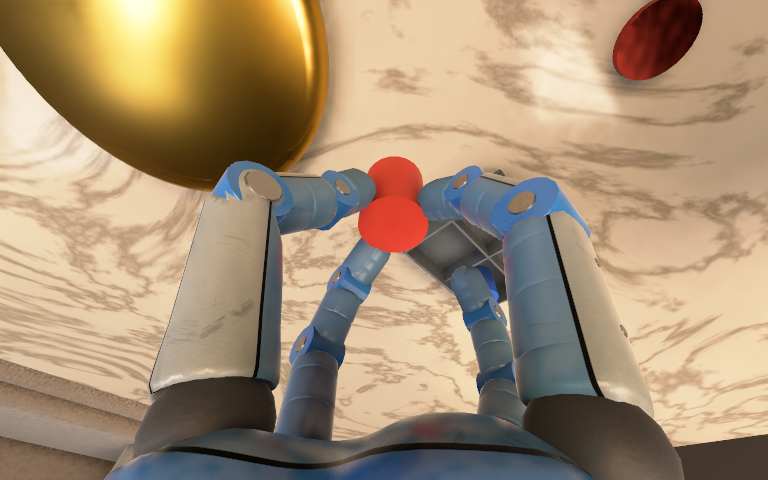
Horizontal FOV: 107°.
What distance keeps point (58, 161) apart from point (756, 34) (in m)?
0.64

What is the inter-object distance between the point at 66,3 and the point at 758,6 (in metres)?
0.48

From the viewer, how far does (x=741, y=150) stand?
0.26m

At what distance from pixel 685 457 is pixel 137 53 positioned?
2.38 m

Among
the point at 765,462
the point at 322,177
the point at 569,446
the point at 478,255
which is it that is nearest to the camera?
the point at 569,446

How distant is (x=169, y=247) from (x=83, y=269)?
166 millimetres

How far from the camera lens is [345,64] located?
235 mm

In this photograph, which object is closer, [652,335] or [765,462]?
[652,335]

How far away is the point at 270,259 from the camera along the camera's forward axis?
0.06 meters

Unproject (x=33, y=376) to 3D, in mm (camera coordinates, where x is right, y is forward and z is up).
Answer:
(-1398, 1134, -544)

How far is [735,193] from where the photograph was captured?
287 millimetres

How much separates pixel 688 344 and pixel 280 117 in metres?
0.67

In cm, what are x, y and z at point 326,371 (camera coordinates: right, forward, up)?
(-2.2, 11.0, -5.1)

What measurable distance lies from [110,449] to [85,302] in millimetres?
1603

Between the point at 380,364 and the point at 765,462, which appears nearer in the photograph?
the point at 380,364

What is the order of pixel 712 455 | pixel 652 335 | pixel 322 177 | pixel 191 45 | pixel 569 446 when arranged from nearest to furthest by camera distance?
pixel 569 446 < pixel 322 177 < pixel 191 45 < pixel 652 335 < pixel 712 455

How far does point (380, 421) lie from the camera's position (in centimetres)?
74.6

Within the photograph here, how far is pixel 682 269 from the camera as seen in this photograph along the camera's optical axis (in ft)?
1.16

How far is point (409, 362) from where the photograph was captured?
0.54 m

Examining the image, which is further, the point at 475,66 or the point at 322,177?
the point at 475,66

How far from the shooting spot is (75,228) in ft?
1.21

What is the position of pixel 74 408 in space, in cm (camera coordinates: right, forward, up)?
(-130.2, 119.7, -70.9)

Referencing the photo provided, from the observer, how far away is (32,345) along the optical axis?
586 mm
